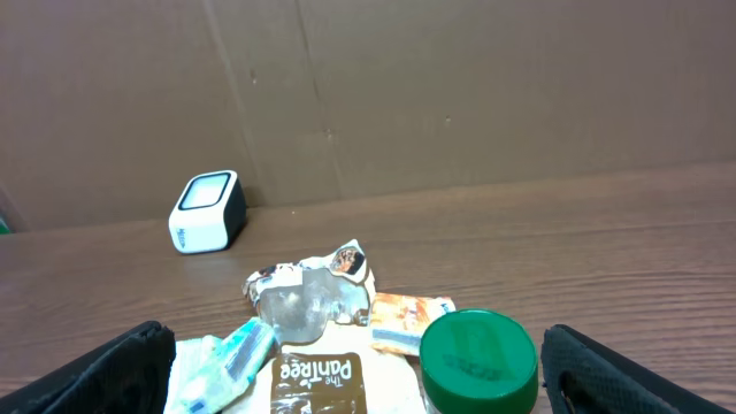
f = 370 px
* **gripper-frame in-plane end effector move to the green-lidded container seen at (476,349) (inches; count right and down as positive):** (2.5, 3.7)
* **tool tip to the green-lidded container seen at (476,349) along axis (inches):** 3.5
